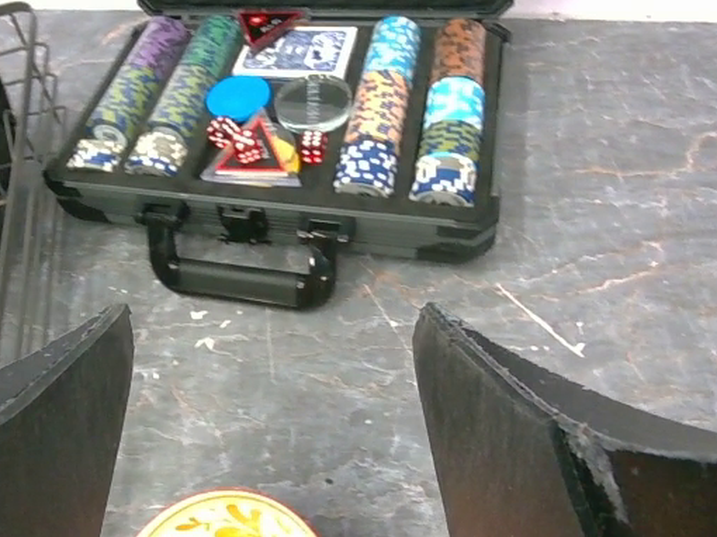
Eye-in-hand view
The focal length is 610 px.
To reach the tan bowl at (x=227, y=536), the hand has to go left.
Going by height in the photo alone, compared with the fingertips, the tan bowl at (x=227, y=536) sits lower.
